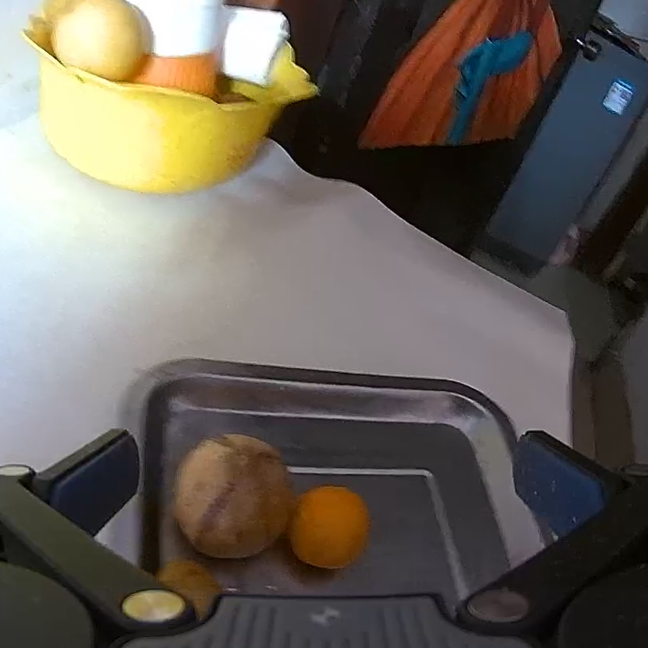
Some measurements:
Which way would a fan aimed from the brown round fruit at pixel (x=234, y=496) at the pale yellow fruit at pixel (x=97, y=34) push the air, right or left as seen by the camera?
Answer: Left.
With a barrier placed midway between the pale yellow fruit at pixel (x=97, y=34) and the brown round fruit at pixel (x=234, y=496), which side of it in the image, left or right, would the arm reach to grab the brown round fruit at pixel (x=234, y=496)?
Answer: Right.
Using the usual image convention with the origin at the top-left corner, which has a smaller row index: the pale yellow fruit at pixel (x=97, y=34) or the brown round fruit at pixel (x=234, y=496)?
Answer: The pale yellow fruit.
